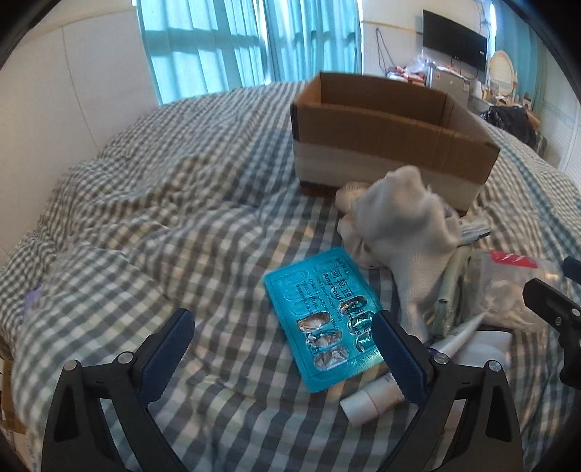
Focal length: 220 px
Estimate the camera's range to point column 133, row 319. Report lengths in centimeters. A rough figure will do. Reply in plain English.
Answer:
Point column 133, row 319 has a depth from the camera of 15 cm.
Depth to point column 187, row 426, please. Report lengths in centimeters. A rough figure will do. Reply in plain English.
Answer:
In camera coordinates, point column 187, row 426 has a depth of 10 cm.
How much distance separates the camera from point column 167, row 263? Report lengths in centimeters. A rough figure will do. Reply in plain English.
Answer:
The estimated depth of point column 167, row 263 from the camera is 20 cm.
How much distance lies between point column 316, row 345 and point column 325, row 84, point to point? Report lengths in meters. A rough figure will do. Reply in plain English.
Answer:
A string stretched from point column 316, row 345 to point column 325, row 84 would measure 0.35 m.
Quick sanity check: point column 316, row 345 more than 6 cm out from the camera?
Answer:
Yes
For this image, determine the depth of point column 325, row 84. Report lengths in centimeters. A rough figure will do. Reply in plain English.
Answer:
Point column 325, row 84 has a depth from the camera of 27 cm.
